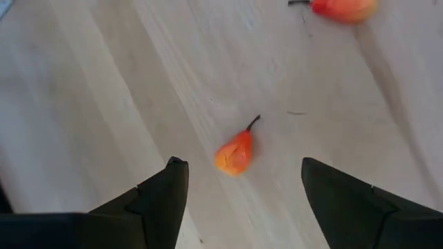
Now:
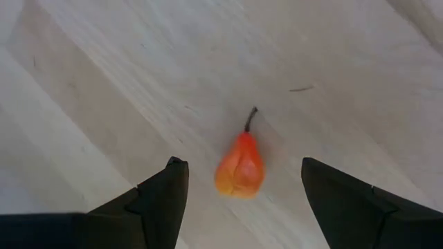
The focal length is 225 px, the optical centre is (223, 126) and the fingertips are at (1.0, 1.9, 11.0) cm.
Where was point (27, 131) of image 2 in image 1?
[88, 79]
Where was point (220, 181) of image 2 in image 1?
[218, 158]
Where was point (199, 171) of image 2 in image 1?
[206, 147]
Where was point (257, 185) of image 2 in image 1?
[242, 169]
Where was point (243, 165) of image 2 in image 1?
[237, 154]
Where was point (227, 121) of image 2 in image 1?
[237, 118]
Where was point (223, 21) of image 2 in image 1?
[255, 46]
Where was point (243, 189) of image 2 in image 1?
[232, 168]
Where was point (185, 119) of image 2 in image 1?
[207, 108]
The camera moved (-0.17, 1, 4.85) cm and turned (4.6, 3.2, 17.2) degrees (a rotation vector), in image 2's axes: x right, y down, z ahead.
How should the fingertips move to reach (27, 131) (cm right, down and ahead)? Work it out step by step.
In image 1: (88, 79)
Lens distortion: small
With the camera's turn undone = (88, 79) rotated by (-4.6, -3.2, -17.2) degrees = (66, 141)
Parallax in x = 66 - 27 = 39 px
Pixels from centre = 66 - 223 = -157 px
Depth = (focal length * move right - pixels from centre * move ahead) / parallax = (225 * (-0.17) - (-157) * 4.85) / 39 = (-38.25 - (-761.45)) / 39 = 723.2 / 39 = 18.5 cm
Right of the camera: about -16.4 cm
Down from the camera: about 0.4 cm
From the fingertips = (right, down, depth) - fingertips = (-16.4, 0.4, 18.5) - (1.0, 1.9, 11.0) = (-17.4, -1.5, 7.5) cm
Between the fingers? no
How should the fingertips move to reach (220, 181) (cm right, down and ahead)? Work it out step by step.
In image 1: (218, 158)
Lens distortion: small
With the camera's turn undone = (218, 158) rotated by (-4.6, -3.2, -17.2) degrees = (218, 178)
Parallax in y = 178 - 181 = -3 px, too small to triangulate
Depth by eye: about 11.9 cm
Right of the camera = (x - centre x) * depth / focal length = (220 - 223) * 11.9 / 225 = -0.2 cm
Down from the camera = (y - centre y) * depth / focal length = (181 - 126) * 11.9 / 225 = 2.9 cm
From the fingertips = (right, down, depth) - fingertips = (-0.2, 2.9, 11.9) - (1.0, 1.9, 11.0) = (-1.2, 1.0, 0.9) cm
Between the fingers? maybe
